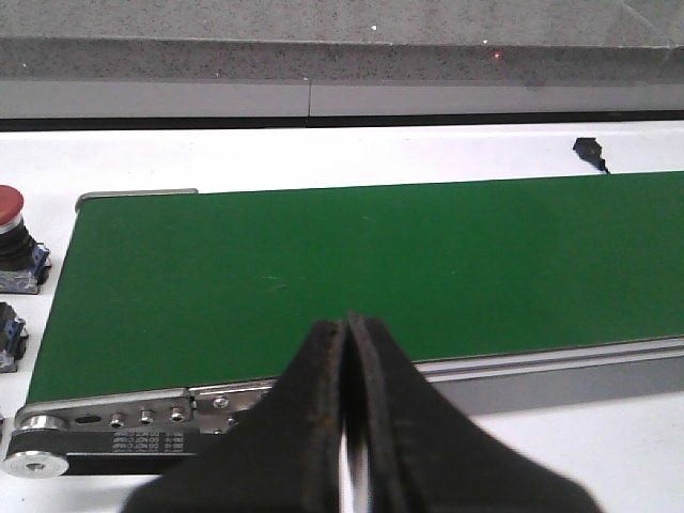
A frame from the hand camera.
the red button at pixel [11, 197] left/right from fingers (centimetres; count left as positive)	21
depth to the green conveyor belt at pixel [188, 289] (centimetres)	31
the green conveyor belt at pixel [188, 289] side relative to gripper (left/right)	left
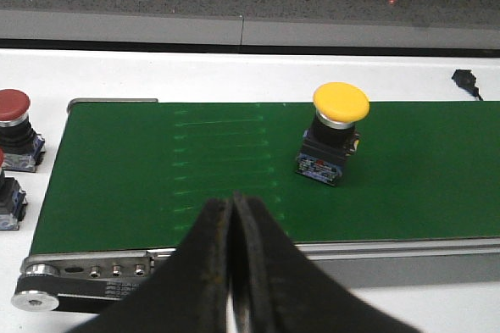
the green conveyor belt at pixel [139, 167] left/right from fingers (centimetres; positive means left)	7
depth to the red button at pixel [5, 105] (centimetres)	36
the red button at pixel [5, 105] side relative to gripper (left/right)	left
